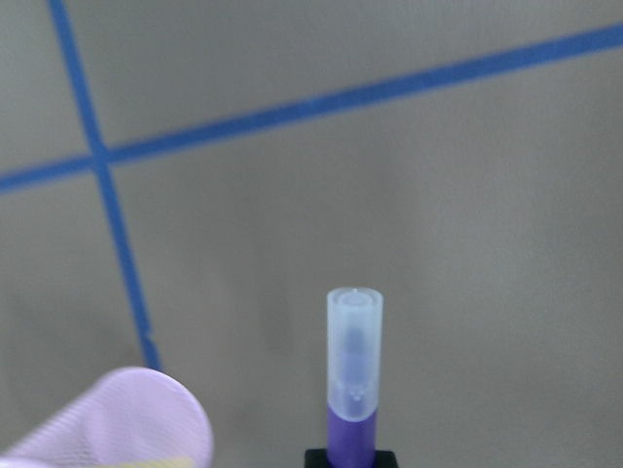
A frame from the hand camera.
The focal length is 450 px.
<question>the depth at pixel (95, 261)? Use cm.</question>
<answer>26.6 centimeters.</answer>
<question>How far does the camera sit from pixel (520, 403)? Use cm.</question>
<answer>23.6 centimeters.</answer>
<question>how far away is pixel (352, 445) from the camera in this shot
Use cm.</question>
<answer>18.6 centimeters.</answer>
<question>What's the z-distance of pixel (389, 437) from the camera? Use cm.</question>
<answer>25.1 centimeters.</answer>
